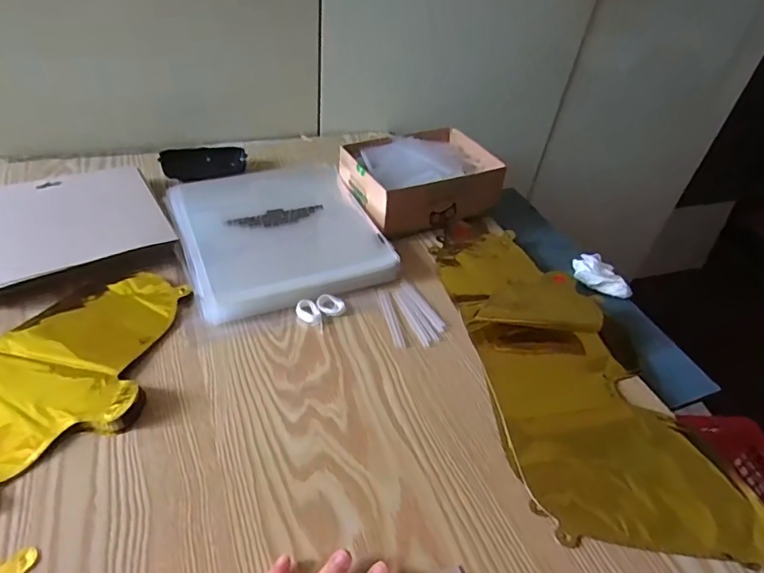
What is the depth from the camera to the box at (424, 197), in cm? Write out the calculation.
Edge pixels: (353, 195), (505, 164)
Real size across the view ≈ 20.4 cm
Size in pixels = √((505 − 353)² + (195 − 164)²) = 155 px
Focal length ≈ 500 px
Distance from the camera = focal length × real size ÷ size in pixels = 500 × 20.4 ÷ 155 = 65.8 cm
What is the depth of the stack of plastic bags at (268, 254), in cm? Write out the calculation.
Edge pixels: (195, 297), (394, 248)
Real size across the view ≈ 23.9 cm
Size in pixels = √((394 − 195)² + (297 − 248)²) = 205 px
Distance from the camera = focal length × real size ÷ size in pixels = 500 × 23.9 ÷ 205 = 58.3 cm
